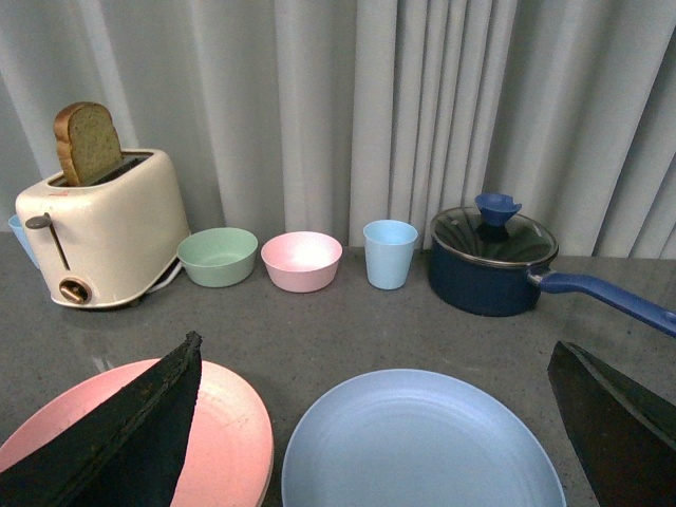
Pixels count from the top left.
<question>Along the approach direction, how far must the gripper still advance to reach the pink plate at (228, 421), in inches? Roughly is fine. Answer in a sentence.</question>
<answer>The along-axis distance from the fingertips to the pink plate at (228, 421) works out to 8 in.</answer>
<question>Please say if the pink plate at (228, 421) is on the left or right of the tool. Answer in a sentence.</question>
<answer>From the hand's current position, the pink plate at (228, 421) is to the left.</answer>
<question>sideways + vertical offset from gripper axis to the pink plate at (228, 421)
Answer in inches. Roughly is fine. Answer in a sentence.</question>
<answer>Aligning the claw with the pink plate at (228, 421) in the gripper's frame takes 4 in left and 10 in down.</answer>
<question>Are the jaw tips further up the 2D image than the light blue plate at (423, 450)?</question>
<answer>Yes.</answer>
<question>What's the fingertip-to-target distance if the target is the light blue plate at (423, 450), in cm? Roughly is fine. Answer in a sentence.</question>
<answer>The light blue plate at (423, 450) is located 33 cm from the end effector's fingertips.</answer>
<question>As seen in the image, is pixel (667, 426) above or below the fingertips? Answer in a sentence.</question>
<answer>Pixel (667, 426) appears below the fingertips in the image.</answer>
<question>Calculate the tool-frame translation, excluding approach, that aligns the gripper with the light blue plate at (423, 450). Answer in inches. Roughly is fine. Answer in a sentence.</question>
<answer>Aligning the claw with the light blue plate at (423, 450) in the gripper frame takes 3 in right and 11 in down.</answer>
